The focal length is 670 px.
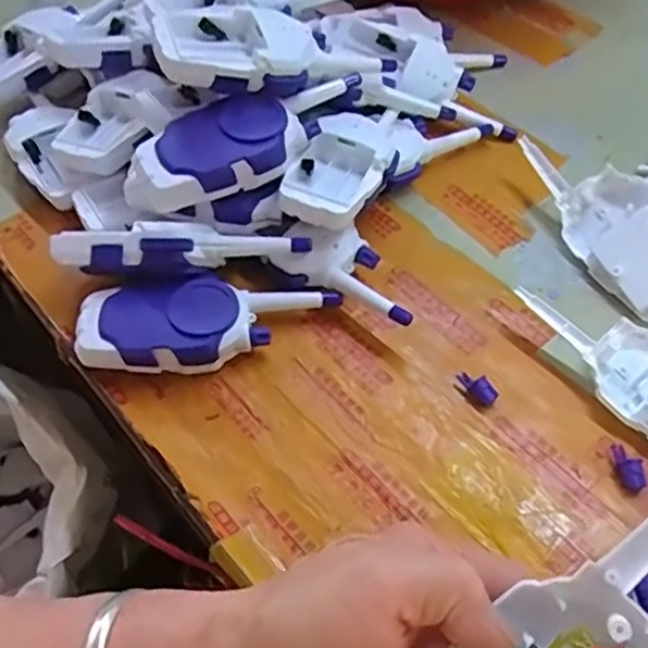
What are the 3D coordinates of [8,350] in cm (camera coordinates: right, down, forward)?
(-33.7, 2.8, 71.6)

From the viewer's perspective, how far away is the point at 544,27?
2.107 feet

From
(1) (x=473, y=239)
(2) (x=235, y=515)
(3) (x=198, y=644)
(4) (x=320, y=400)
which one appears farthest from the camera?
(1) (x=473, y=239)

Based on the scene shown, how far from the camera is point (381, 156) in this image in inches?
18.03

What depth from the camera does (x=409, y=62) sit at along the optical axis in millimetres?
544

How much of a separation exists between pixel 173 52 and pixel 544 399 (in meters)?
0.317

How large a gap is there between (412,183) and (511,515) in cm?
27.2

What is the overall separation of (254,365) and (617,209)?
27.7 cm

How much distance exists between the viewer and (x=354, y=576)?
219mm

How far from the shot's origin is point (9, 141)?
0.528 metres

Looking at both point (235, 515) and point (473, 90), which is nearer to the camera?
point (235, 515)

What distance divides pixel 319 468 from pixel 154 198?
0.203 metres

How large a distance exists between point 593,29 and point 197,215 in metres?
0.446

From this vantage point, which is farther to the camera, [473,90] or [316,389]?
[473,90]

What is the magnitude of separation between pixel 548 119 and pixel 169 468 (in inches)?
16.55

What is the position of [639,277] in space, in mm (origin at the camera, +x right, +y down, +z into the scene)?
(210, -31, 445)

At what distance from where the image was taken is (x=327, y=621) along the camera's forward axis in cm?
21.6

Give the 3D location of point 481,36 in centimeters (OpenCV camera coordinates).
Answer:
(14.6, -26.6, 62.1)

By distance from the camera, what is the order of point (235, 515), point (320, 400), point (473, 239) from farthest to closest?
point (473, 239)
point (320, 400)
point (235, 515)

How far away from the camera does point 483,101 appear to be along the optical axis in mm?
565

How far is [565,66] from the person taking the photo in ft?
2.010

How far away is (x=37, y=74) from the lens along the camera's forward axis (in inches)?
22.67

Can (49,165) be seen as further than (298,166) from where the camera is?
Yes
